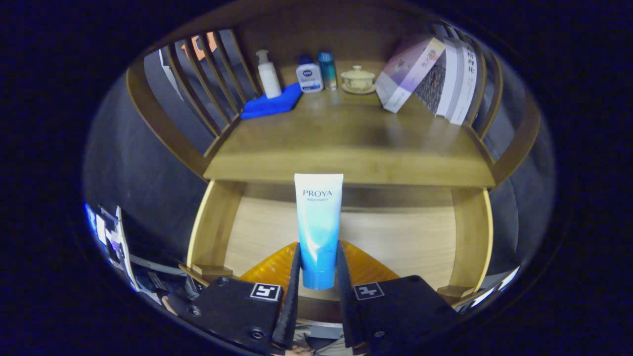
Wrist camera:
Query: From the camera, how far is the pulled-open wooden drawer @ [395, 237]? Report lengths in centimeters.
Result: 25 centimeters.
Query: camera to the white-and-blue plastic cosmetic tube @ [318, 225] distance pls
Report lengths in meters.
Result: 0.12 meters.
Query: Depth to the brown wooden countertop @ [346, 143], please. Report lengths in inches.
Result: 9 inches.
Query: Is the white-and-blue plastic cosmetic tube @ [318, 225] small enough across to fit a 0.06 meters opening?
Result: Yes.
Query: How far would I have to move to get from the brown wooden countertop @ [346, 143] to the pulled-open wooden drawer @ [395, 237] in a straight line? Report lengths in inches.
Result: 8 inches.
